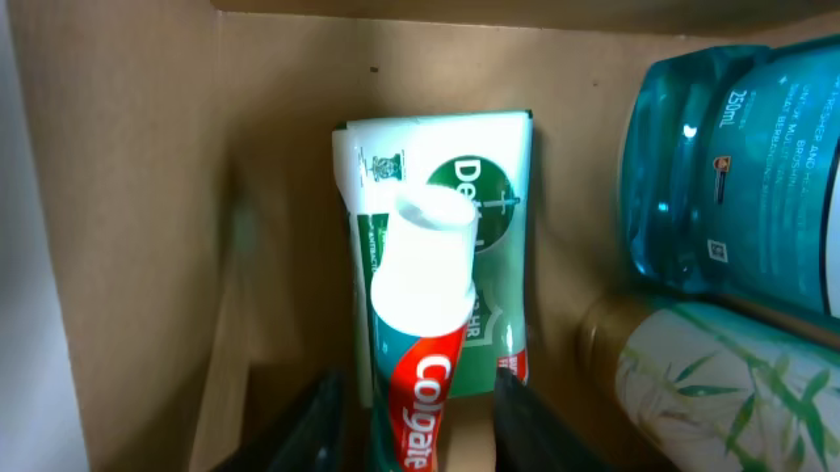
Can you tell me the distance from the gripper's fingers to the teal bottle, in m? Number only.

0.094

